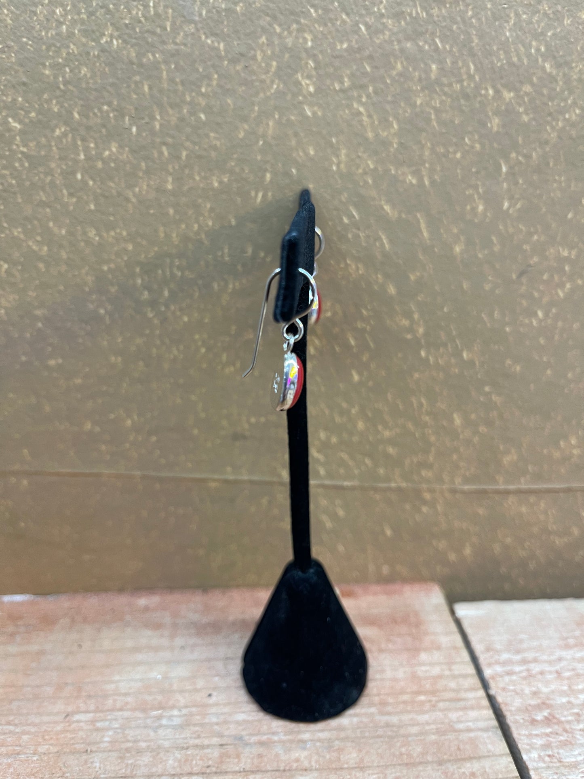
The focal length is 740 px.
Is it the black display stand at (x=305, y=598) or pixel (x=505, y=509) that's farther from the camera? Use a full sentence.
Of the black display stand at (x=305, y=598) and pixel (x=505, y=509), the one with the larger depth is pixel (x=505, y=509).
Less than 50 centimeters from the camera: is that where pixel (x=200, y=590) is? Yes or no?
Yes
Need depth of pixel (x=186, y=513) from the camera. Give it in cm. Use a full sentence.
Pixel (x=186, y=513) sits 22.6 centimeters from the camera.
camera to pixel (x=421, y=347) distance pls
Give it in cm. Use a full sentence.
The range from the camera to pixel (x=421, y=347) is 21.1 centimeters.
